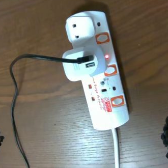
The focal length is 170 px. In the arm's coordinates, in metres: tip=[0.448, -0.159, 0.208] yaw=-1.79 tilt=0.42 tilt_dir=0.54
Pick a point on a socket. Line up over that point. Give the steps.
Socket: at (103, 71)
Where the gripper would land: (108, 82)
Offset right in the image ≈ -0.007 m
Offset up in the image ≈ 0.020 m
Image right, in the arm's axes = (cos(yaw), sin(yaw)) = (cos(-1.79), sin(-1.79)) = (-0.217, -0.976)
Image up, in the arm's axes = (-sin(yaw), cos(yaw)) = (0.976, -0.217)
Move = offset right * image right + offset up * image up = -0.007 * (-0.217, -0.976) + 0.020 * (0.976, -0.217) = (0.021, 0.002) m
Target = tip + move = (0.448, -0.159) + (0.021, 0.002) = (0.469, -0.157) m
Length of the move = sqrt(0.021^2 + 0.002^2) = 0.021 m
Already lined up (within 0.02 m)? 0.021 >= 0.02, so no
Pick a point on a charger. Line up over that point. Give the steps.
Charger: at (15, 87)
Where the gripper would land: (108, 82)
Offset right in the image ≈ -0.204 m
Offset up in the image ≈ -0.027 m
Image right, in the arm's axes = (cos(yaw), sin(yaw)) = (cos(-1.79), sin(-1.79)) = (-0.217, -0.976)
Image up, in the arm's axes = (-sin(yaw), cos(yaw)) = (0.976, -0.217)
Move = offset right * image right + offset up * image up = -0.204 * (-0.217, -0.976) + (-0.027) * (0.976, -0.217) = (0.018, 0.205) m
Target = tip + move = (0.448, -0.159) + (0.018, 0.205) = (0.466, 0.046) m
Length of the move = sqrt(0.018^2 + 0.205^2) = 0.206 m
Already lined up (within 0.02 m)? 0.206 >= 0.02, so no
